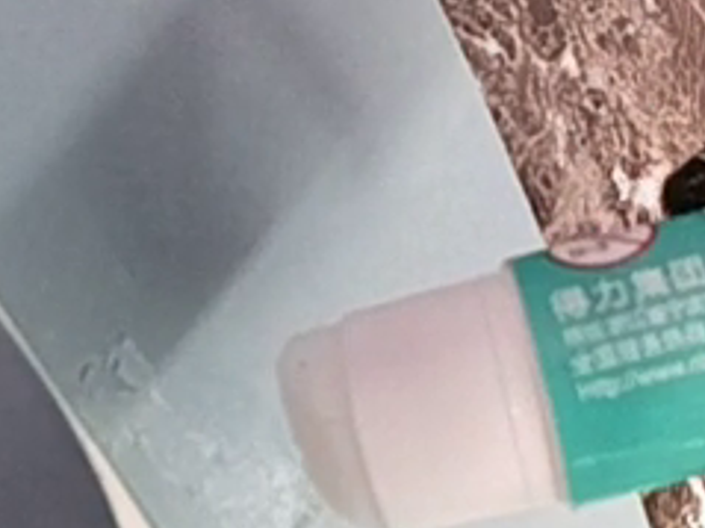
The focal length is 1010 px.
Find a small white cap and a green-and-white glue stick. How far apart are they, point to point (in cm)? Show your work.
Small white cap: pixel (420, 426), depth ≈ 8.1 cm
Green-and-white glue stick: pixel (638, 361), depth ≈ 7.5 cm
Offset across the image ≈ 1.7 cm
Depth offset = 8.1 - 7.5 = 0.6 cm
Straight-line distance = √(offset across the image² + depth offset²) = √(1.7² + 0.6²) = 1.8 cm
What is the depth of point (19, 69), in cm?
11.7
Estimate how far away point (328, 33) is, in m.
0.142
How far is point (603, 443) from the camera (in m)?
0.077
